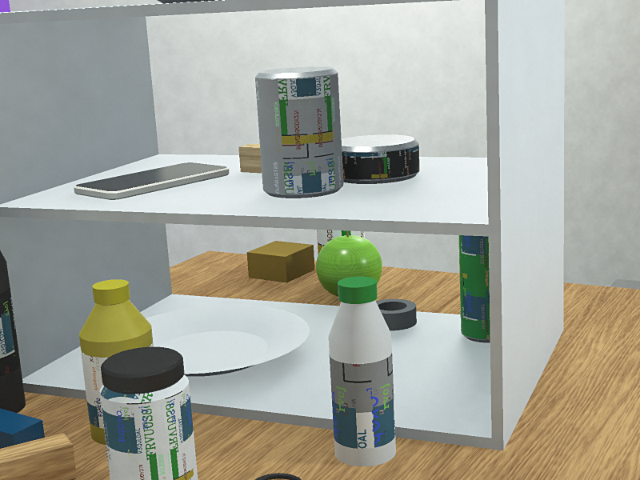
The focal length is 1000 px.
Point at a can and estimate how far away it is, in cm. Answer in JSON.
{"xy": [299, 131], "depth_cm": 86.6}
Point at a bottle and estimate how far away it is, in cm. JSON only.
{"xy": [362, 377], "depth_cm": 75.8}
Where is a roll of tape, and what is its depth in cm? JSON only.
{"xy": [398, 314], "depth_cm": 104.8}
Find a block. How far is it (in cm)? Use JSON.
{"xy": [281, 261], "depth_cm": 128.0}
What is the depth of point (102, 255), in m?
1.090
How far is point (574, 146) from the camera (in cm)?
355.2
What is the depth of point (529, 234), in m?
0.851
